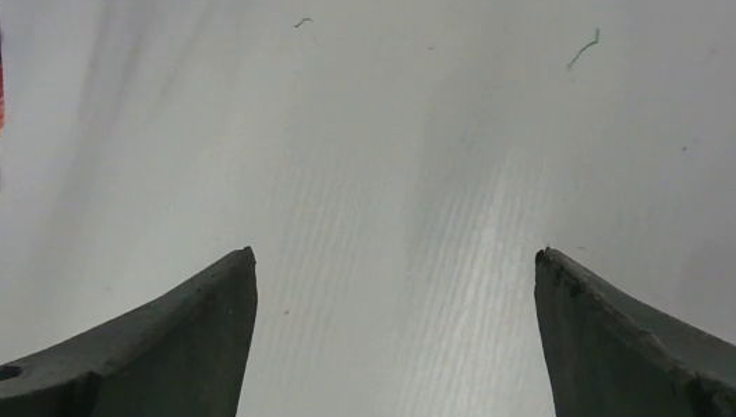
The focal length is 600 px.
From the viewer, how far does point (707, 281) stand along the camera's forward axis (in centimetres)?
18.9

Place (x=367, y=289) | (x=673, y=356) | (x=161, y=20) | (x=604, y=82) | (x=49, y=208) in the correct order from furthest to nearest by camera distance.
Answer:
(x=49, y=208) > (x=161, y=20) > (x=367, y=289) > (x=604, y=82) > (x=673, y=356)

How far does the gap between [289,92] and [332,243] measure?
7.6 centimetres

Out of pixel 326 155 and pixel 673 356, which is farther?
pixel 326 155

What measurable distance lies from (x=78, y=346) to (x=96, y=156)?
0.30 m

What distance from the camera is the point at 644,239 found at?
7.85 inches

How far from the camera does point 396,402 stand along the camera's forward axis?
24.8 centimetres

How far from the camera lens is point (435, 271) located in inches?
9.51

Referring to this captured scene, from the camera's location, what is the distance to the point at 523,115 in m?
0.23

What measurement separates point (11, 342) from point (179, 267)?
0.17 meters

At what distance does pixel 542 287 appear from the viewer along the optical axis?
0.14m

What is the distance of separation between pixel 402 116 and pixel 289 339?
114mm

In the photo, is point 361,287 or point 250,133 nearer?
point 361,287

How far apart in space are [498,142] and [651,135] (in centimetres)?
5.5

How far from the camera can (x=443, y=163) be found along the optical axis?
0.24 m

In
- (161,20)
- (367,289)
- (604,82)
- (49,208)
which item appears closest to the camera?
(604,82)

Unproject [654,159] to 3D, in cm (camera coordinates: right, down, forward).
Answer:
(9.8, -1.7, 19.9)

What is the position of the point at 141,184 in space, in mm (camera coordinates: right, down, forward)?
(-126, -13, 342)

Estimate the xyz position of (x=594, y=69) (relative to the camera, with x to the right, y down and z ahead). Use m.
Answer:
(0.082, -0.050, 0.211)

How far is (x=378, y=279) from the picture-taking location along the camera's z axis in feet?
0.84

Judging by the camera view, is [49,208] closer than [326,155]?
No

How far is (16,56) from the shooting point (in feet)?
1.39
